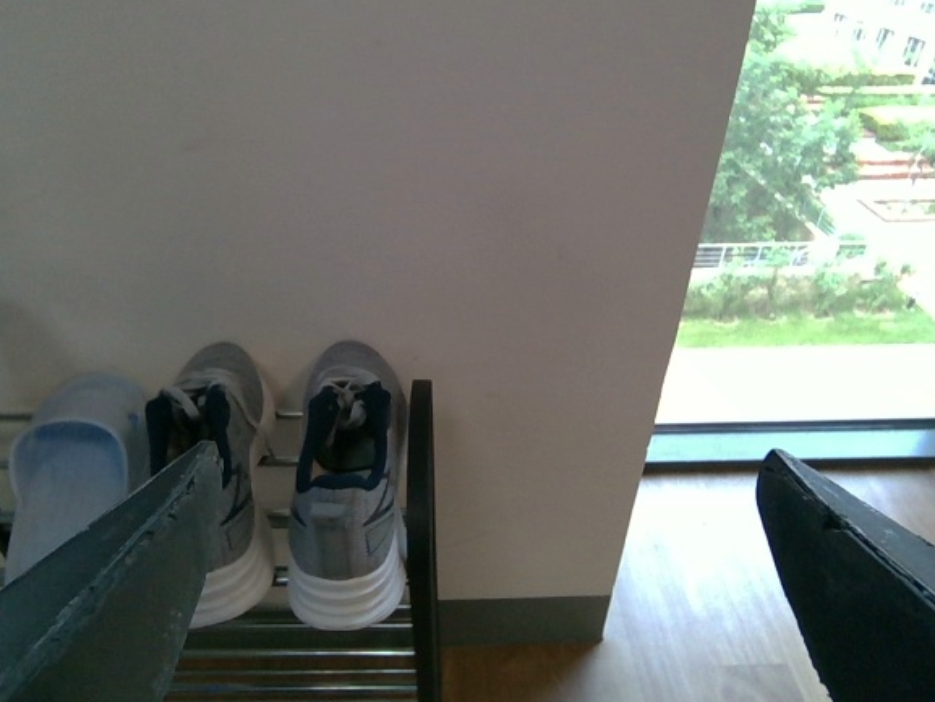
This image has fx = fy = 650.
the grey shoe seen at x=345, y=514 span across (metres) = 0.075
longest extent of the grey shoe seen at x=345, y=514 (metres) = 0.235
